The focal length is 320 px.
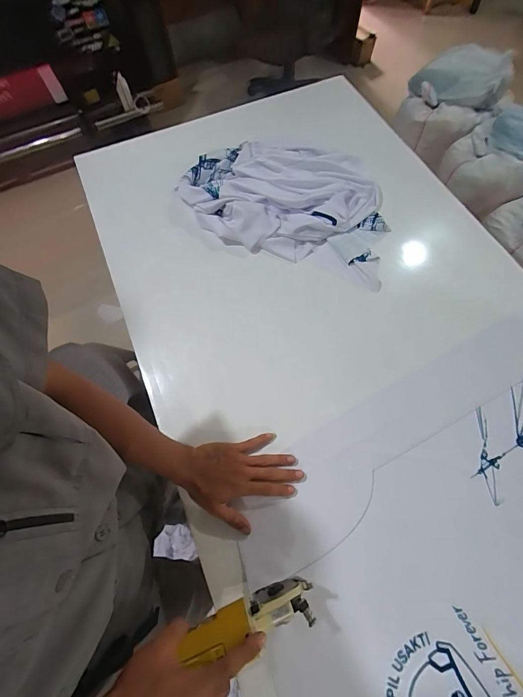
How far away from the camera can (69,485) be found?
280 mm

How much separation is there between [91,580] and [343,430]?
390 millimetres

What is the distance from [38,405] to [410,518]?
52.6 centimetres

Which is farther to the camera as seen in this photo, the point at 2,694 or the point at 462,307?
the point at 462,307

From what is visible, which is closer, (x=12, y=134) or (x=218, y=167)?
(x=218, y=167)

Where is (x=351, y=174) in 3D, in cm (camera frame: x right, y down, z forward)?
(20.7, -40.0, 72.7)

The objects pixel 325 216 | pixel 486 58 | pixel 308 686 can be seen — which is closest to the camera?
pixel 308 686

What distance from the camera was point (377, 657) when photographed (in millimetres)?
429

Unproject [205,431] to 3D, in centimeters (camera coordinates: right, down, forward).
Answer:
(-9.8, 14.6, 55.9)

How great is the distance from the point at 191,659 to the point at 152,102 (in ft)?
8.343

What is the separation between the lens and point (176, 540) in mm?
1143

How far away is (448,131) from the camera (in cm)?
115.6

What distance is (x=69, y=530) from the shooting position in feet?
0.879

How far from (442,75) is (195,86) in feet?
6.044

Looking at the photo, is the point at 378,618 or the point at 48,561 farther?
the point at 378,618

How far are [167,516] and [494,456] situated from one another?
33.62 inches

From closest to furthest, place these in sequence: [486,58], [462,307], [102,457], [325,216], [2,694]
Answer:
1. [2,694]
2. [102,457]
3. [462,307]
4. [325,216]
5. [486,58]

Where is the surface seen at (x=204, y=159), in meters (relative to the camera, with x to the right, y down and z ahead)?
(-0.132, -0.438, 0.732)

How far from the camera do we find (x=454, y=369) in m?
0.570

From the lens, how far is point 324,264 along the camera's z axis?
2.228 ft

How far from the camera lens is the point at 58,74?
1.751 metres

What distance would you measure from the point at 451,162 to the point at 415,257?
2.114 ft

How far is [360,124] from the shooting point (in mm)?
868
